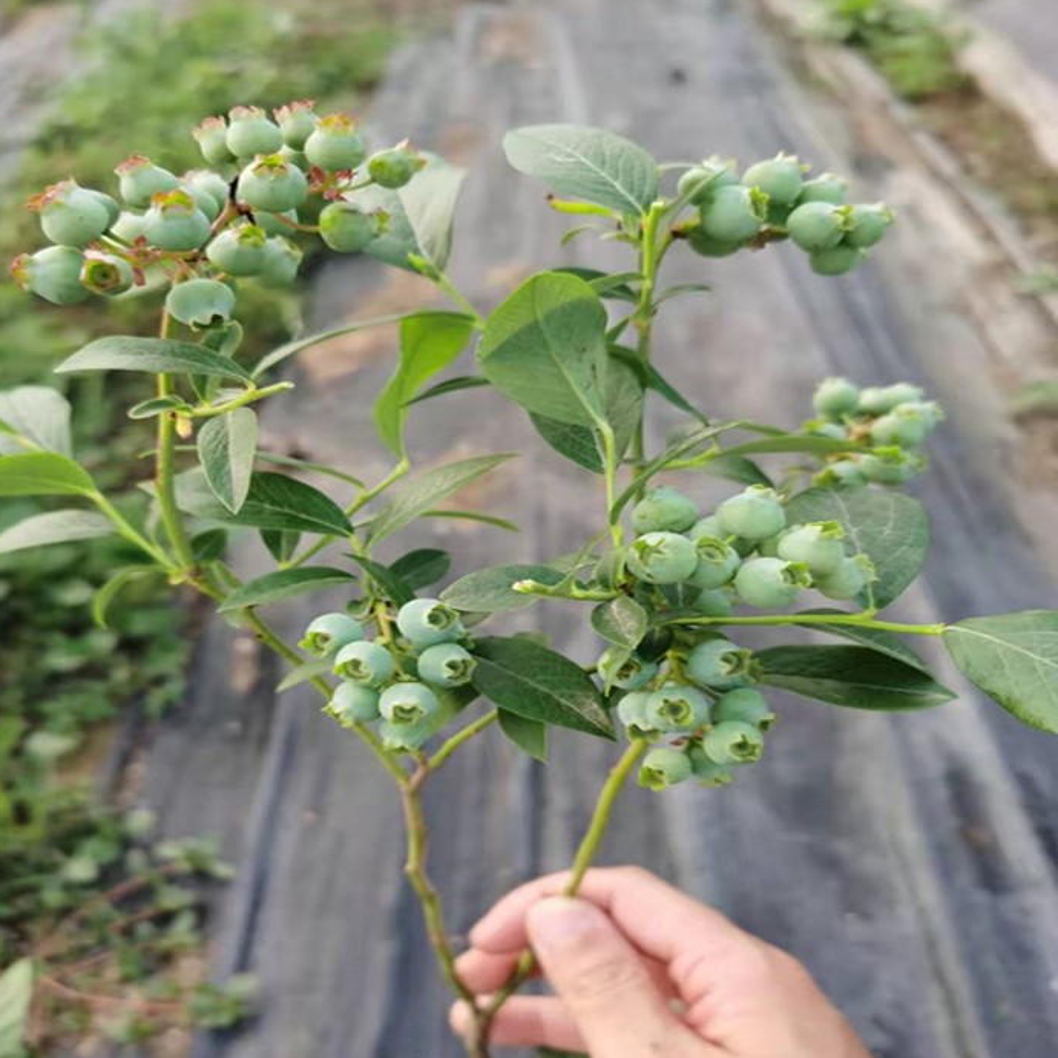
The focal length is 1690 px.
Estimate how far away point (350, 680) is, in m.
0.440
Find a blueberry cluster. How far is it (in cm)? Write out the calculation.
Location: (779, 212)
Opposite edges: (678, 193), (887, 230)
Apparent size = sqrt((887 - 678)**2 + (230 - 193)**2) = 212 px
True size ~ 5.7 cm
Distance from the camera = focal length * true size / apparent size = 1690 * 5.7 / 212 = 45.4 cm
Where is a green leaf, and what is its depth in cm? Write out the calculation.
Location: (151, 358)
Opposite edges: (66, 359), (247, 373)
Apparent size = sqrt((247 - 66)**2 + (373 - 359)**2) = 182 px
True size ~ 4.6 cm
Distance from the camera = focal length * true size / apparent size = 1690 * 4.6 / 182 = 42.7 cm
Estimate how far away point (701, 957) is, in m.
0.629
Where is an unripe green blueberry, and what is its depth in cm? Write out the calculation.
Location: (52, 273)
Opposite edges: (11, 264), (89, 292)
Apparent size = sqrt((89 - 11)**2 + (292 - 264)**2) = 83 px
True size ~ 2.1 cm
Distance from the camera = focal length * true size / apparent size = 1690 * 2.1 / 83 = 42.8 cm
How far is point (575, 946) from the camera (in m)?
0.600
